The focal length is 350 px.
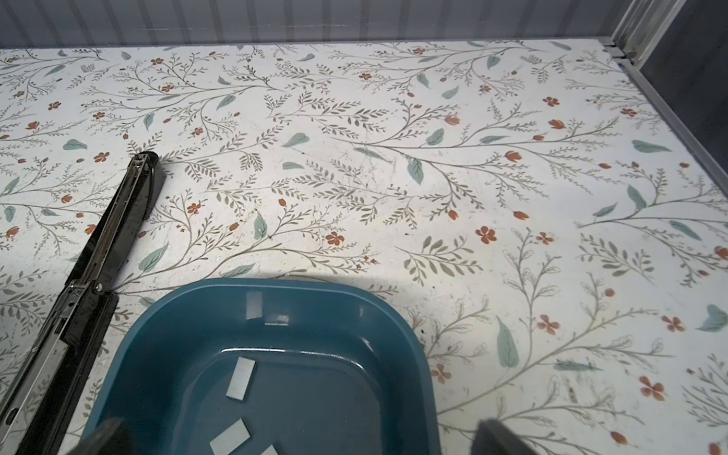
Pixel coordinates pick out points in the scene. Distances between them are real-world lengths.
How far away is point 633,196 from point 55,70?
2.344ft

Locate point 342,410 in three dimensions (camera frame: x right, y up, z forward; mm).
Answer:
(-15, -109, 220)

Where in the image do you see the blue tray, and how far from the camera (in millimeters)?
(167, 362), 201 millimeters

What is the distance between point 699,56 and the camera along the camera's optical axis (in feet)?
1.633

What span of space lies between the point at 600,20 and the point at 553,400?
1.766 feet

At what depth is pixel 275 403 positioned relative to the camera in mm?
217

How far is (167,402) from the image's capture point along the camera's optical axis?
20.2 cm

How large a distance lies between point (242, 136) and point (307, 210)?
131 mm

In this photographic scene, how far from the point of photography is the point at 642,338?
277 millimetres

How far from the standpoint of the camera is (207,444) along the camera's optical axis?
199 mm

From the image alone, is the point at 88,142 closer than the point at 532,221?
No

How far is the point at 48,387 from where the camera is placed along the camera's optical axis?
0.192 meters

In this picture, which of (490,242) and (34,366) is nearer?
(34,366)

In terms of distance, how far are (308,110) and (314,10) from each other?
0.203 meters

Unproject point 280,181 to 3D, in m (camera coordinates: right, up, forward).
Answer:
(-0.086, 0.043, 0.344)

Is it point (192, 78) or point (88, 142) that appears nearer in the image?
point (88, 142)

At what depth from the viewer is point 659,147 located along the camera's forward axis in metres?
0.405

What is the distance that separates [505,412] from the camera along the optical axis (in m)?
0.237
